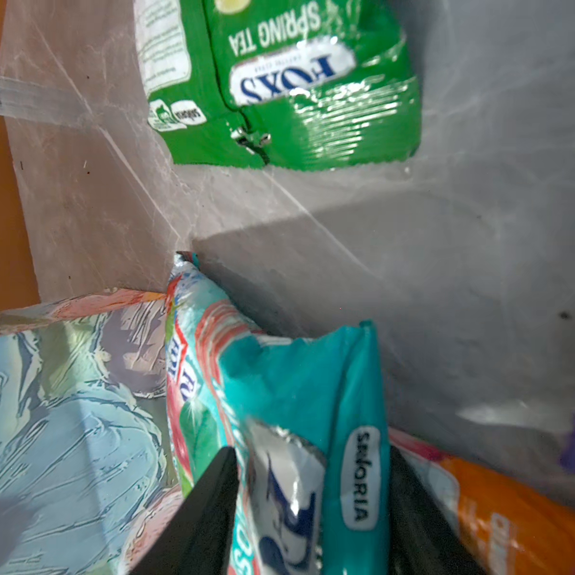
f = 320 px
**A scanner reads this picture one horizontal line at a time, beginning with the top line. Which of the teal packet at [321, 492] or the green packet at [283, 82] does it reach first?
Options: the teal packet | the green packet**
the green packet

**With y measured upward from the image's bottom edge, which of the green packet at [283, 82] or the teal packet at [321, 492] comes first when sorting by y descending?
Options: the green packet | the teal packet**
the green packet

